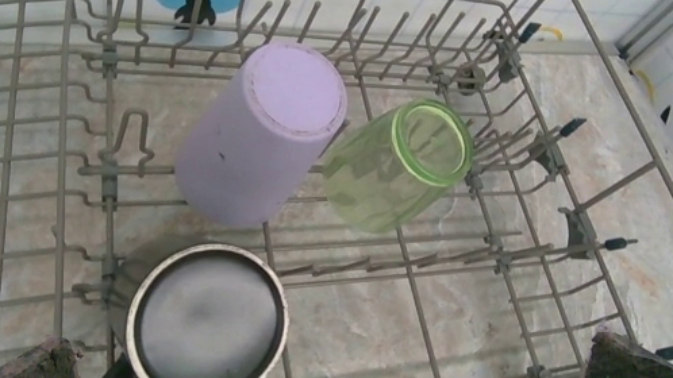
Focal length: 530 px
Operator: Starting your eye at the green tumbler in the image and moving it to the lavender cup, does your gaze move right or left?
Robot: left
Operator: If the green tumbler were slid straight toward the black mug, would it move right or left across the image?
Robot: left
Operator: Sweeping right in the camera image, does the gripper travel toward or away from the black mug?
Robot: away from
